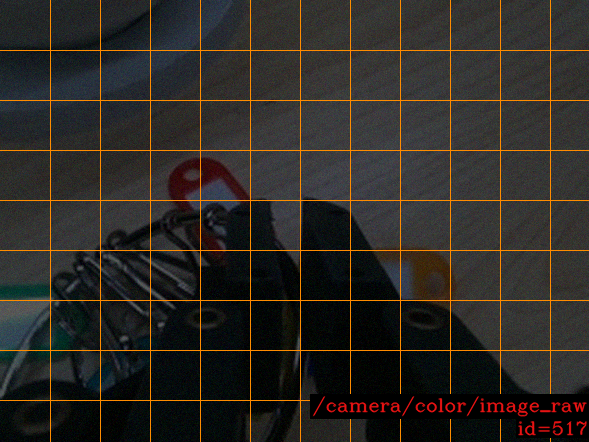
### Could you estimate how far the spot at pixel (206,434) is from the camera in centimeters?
around 4.9 cm

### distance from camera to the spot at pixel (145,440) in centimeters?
around 4.8 cm

